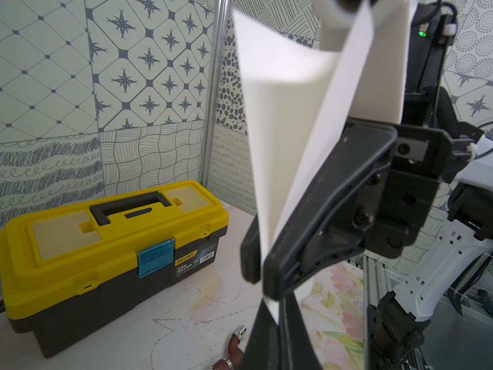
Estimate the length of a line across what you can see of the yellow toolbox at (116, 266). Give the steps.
True size ≈ 21.6 cm
Edge pixels: (79, 203), (138, 303)
Size in pixels = √((138 − 79)² + (303 − 203)²) = 116 px
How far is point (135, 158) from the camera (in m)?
0.614
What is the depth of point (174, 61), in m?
0.630
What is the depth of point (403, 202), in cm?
11.4
